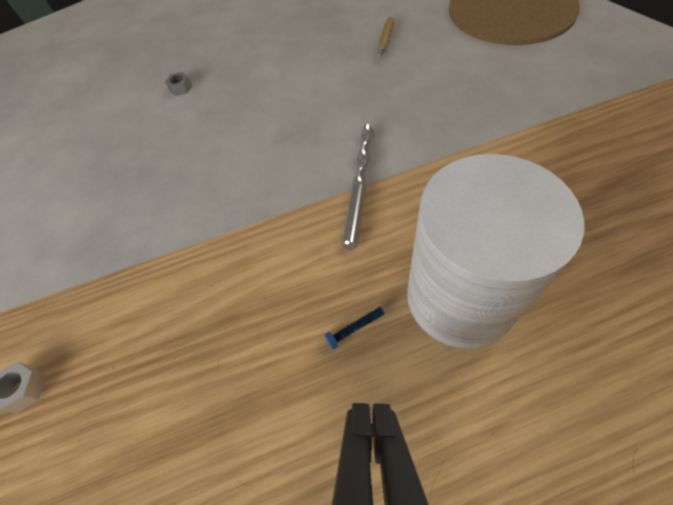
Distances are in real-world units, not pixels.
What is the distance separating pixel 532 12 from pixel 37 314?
1.316 feet

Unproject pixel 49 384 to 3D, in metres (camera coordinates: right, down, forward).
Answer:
(-0.142, 0.065, 0.191)

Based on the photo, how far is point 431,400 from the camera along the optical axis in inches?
6.73

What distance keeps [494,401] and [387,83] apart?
0.22 meters

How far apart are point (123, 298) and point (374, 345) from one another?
5.49 inches

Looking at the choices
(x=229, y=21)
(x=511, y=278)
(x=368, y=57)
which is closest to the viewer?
(x=511, y=278)

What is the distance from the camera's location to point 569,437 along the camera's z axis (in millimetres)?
159

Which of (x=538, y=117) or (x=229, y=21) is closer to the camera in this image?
(x=538, y=117)

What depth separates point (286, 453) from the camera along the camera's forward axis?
16.6 centimetres

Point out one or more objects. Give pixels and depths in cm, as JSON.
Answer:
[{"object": "nut", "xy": [25, 390], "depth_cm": 18.1}, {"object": "cylinder", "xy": [488, 246], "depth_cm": 12.7}, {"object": "bolt", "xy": [352, 327], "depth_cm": 18.6}, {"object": "coaster", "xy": [514, 19], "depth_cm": 30.3}, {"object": "plug", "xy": [385, 37], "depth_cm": 30.1}]

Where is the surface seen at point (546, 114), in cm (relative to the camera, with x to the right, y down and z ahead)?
(13.8, -9.1, 25.3)

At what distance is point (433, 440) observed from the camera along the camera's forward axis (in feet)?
0.54

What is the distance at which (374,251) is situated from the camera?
0.696 feet

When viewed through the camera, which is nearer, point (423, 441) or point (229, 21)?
point (423, 441)

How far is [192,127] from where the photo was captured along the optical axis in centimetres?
27.9

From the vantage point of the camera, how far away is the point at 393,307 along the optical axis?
19.5 cm

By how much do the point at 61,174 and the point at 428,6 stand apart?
31.7 cm

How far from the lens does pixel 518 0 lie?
1.034 ft
